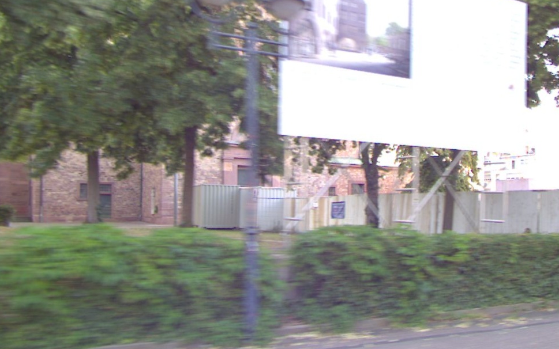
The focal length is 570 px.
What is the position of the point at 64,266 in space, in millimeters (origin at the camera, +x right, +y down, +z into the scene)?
(-1931, 804, 5220)

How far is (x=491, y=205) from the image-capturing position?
19312mm

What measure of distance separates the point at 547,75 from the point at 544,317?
642 centimetres

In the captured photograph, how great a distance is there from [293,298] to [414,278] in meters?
1.63

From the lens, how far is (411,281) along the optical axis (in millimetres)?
7094

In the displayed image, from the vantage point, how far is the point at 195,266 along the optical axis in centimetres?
581

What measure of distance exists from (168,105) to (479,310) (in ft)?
26.5

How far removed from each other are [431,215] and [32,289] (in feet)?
61.4

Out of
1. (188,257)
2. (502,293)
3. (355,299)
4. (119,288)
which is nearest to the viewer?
(119,288)

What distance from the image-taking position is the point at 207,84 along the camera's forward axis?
13420mm

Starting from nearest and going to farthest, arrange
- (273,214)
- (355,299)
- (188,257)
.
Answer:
(188,257) < (355,299) < (273,214)

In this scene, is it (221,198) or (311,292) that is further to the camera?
(221,198)

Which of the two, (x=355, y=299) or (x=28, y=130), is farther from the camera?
(x=28, y=130)

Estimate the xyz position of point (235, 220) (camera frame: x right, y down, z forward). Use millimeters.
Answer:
(-2737, 2784, 35405)

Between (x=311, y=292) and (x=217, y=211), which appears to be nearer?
(x=311, y=292)

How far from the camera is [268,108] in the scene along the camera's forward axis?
12.0m

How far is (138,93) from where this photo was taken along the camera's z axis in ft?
45.9

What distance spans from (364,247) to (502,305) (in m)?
2.53

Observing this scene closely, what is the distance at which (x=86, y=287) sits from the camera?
548cm

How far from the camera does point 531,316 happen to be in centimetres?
729

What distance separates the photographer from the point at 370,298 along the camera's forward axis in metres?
6.86

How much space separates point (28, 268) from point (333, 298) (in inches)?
133

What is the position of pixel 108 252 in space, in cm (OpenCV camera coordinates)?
(-159, 70, 537)
